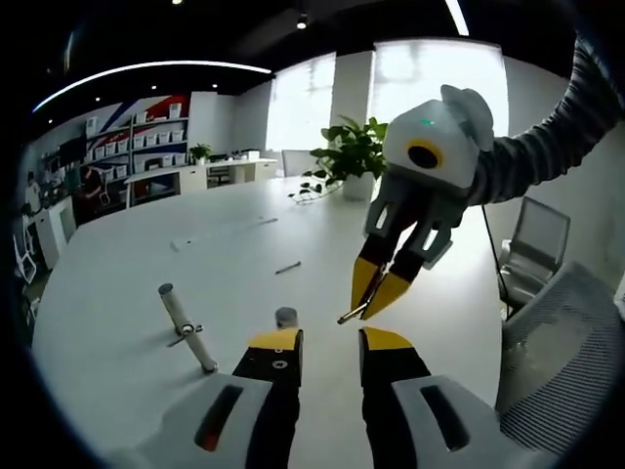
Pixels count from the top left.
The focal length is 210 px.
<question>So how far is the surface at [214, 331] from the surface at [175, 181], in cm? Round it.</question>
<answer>about 314 cm</answer>
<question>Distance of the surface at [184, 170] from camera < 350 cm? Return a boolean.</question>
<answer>true</answer>
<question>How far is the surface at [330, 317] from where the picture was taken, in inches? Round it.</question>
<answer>about 10 in</answer>
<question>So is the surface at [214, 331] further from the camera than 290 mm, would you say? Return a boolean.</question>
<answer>false</answer>
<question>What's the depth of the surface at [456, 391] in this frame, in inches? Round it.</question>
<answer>about 2 in</answer>
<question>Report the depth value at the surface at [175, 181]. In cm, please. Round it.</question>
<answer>about 235 cm</answer>
